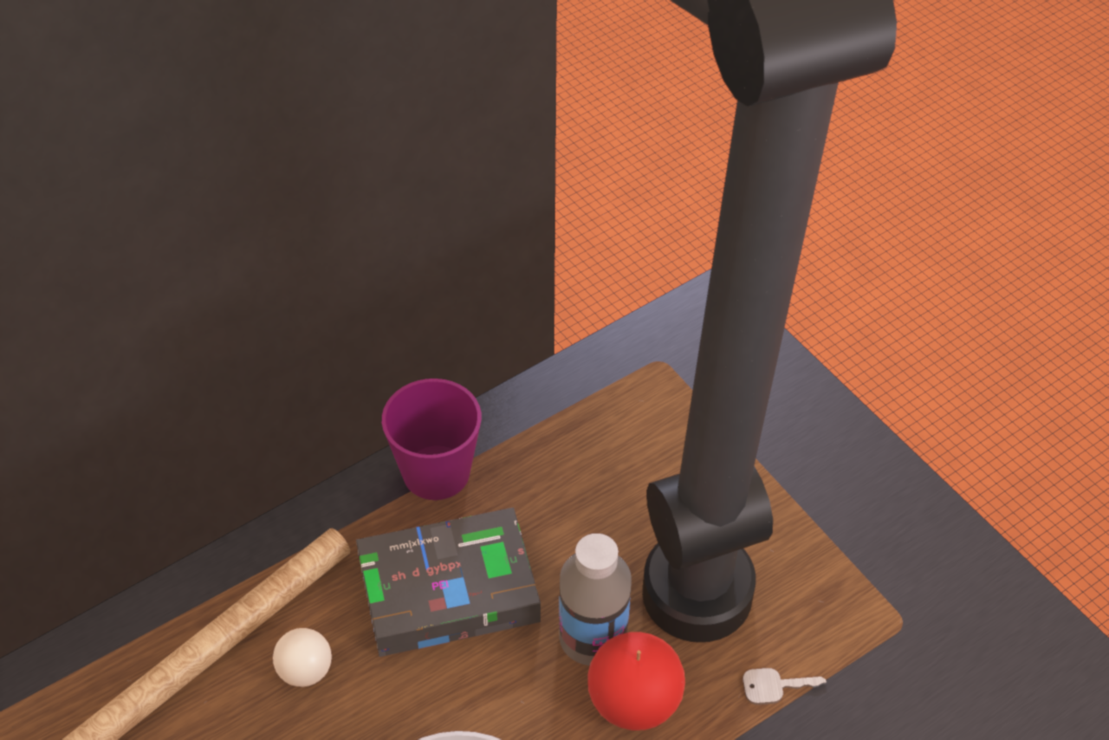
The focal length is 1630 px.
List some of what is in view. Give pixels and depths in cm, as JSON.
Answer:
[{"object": "bottle", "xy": [593, 598], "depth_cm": 116.5}, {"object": "ball", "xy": [301, 657], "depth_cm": 119.2}]

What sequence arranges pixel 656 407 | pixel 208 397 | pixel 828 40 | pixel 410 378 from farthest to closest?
pixel 410 378
pixel 208 397
pixel 656 407
pixel 828 40

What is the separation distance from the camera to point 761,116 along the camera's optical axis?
0.831m

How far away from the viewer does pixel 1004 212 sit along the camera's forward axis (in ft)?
8.821

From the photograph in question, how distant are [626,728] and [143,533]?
71.6 cm

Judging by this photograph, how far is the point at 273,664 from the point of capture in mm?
1233

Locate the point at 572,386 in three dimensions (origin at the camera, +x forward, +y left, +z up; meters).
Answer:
(1.401, -0.015, -0.014)

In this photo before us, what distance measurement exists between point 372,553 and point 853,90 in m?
1.858

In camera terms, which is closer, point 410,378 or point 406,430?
point 406,430

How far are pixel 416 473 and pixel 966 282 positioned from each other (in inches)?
60.03

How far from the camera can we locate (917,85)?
2884 mm

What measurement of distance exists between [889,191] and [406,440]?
1.582 m

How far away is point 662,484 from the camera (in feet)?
3.807

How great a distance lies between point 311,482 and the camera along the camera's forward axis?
182.3 centimetres

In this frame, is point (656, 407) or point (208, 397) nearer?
point (656, 407)

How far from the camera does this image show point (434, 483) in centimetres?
129.9

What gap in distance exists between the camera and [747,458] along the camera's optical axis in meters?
1.086

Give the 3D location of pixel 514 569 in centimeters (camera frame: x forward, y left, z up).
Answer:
(125.1, 3.1, -15.3)
